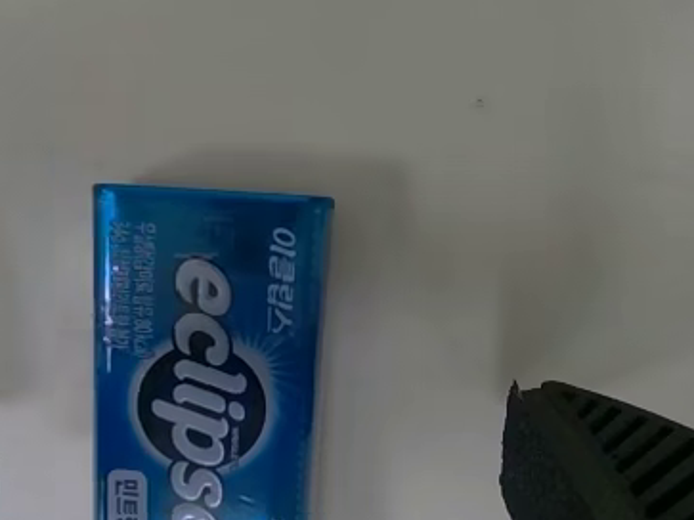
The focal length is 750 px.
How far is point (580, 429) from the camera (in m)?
0.099
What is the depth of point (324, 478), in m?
0.149
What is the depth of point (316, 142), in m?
0.135
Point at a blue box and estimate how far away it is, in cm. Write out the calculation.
Location: (209, 274)
Endpoints: (97, 402), (314, 415)
Size in pixels = sqrt((314 - 97)^2 + (415 - 402)^2) = 217 px
Physical size ≈ 3.5 cm
Distance = focal length * physical size / size in pixels = 750 * 3.5 / 217 = 12.1 cm
